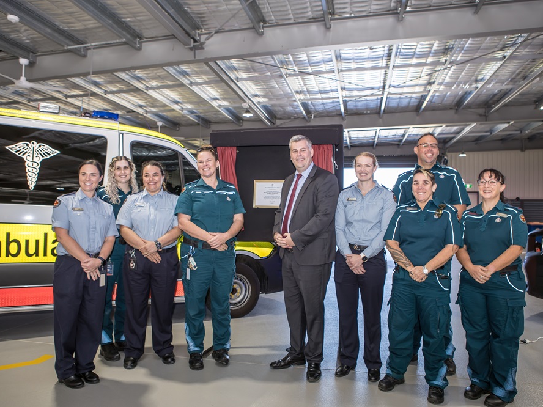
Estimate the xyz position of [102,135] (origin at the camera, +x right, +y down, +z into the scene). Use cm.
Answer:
(-175, -70, 419)

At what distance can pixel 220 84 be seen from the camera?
995 centimetres

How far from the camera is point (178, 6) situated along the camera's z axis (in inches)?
246

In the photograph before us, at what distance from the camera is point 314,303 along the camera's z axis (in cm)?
315

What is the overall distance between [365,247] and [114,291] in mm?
2501

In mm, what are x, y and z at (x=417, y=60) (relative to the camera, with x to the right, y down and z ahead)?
(3071, -3006, 8503)

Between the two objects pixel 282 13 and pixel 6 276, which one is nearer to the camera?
pixel 6 276

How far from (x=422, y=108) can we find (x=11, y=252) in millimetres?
11518

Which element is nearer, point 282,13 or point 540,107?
point 282,13

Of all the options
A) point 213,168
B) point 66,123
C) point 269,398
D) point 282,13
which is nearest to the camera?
point 269,398

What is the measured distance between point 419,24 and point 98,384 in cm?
648

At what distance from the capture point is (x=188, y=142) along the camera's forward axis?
16552mm

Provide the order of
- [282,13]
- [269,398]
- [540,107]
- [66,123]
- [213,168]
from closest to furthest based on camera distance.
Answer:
[269,398], [213,168], [66,123], [282,13], [540,107]

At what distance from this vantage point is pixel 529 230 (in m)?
17.7

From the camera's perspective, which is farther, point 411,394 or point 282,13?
point 282,13

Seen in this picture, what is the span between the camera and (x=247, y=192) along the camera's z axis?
13.4ft

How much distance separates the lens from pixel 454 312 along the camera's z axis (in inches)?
212

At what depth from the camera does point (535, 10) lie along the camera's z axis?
6033mm

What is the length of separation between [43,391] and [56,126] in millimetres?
2465

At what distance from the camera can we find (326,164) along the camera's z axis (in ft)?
12.6

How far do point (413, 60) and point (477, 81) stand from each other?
2601 millimetres

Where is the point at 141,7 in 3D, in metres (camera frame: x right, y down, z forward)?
(-2.05, -3.10, 6.39)

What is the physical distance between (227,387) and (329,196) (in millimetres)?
1619
